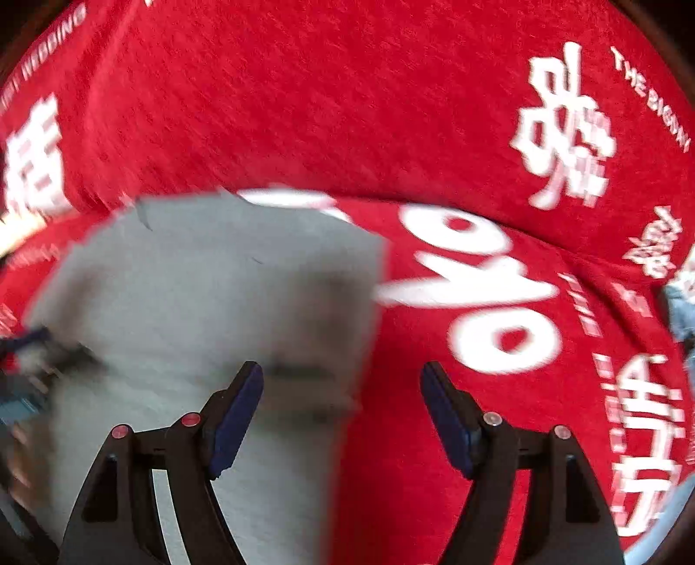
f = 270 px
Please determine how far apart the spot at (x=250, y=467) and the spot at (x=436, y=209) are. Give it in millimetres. 305 millimetres
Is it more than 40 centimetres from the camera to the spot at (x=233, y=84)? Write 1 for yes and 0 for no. 0
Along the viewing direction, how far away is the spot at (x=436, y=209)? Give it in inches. 11.4 inches
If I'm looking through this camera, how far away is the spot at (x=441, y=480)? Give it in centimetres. 13.2 centimetres
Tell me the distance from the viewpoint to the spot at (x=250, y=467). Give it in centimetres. 12.7 centimetres
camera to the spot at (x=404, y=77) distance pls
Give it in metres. 0.187 metres
